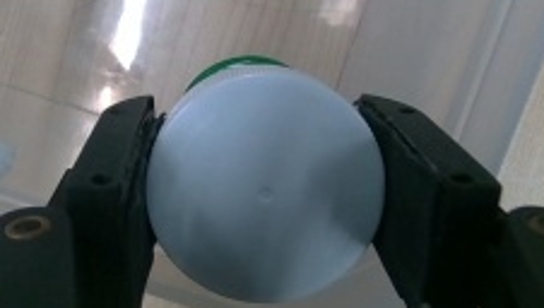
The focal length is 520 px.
Prompt: Of the small bottle @ (265, 181) and the point at (441, 18), which one is farther from the camera?
Response: the point at (441, 18)

Prompt: distance the point at (200, 253) and the small bottle @ (265, 181)
In millimetres, please.
Response: 15 millimetres

Prompt: Let me know the depth of the point at (451, 285). In millimetres, please.
Response: 79 millimetres

Prompt: Work out how far the point at (1, 241) is from the camera's viewpoint. In millimetres, please.
Response: 63 millimetres

Prompt: From the camera, how far is the point at (501, 253)? In millimetres, please.
Response: 74 millimetres

Prompt: What's the camera depth reading for the point at (321, 164)? In millimetres, please.
Response: 83 millimetres

